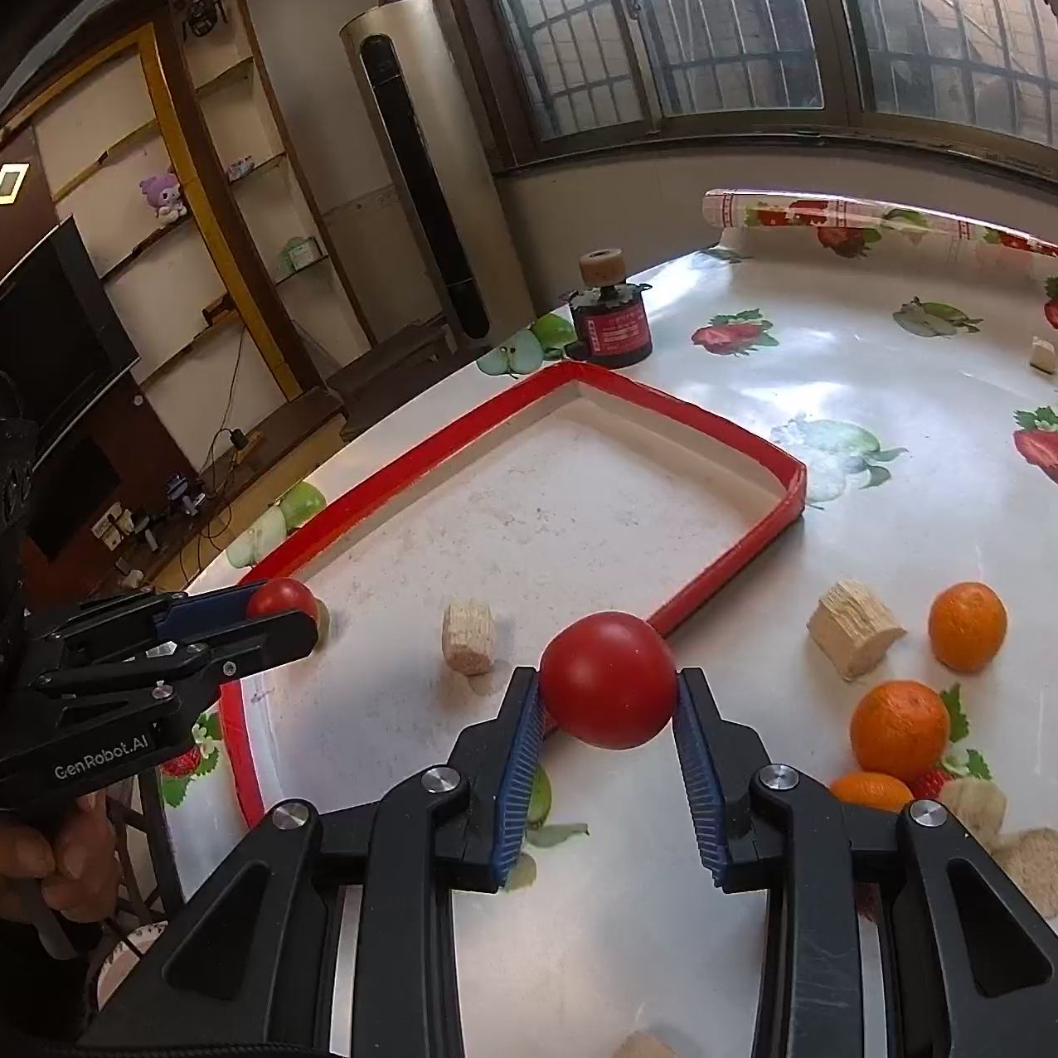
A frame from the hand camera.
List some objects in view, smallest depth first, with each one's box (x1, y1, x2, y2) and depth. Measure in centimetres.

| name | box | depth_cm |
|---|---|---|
| orange fruit | [828, 771, 914, 813] | 12.6 |
| orange fruit | [850, 681, 950, 782] | 13.7 |
| orange fruit | [928, 582, 1007, 672] | 15.6 |
| wooden block | [808, 580, 905, 681] | 17.2 |
| green vegetable | [526, 765, 552, 830] | 17.9 |
| wooden block | [442, 599, 495, 676] | 21.1 |
| red-rimmed white tray | [221, 362, 806, 825] | 29.1 |
| dark glass bottle | [567, 249, 653, 368] | 35.7 |

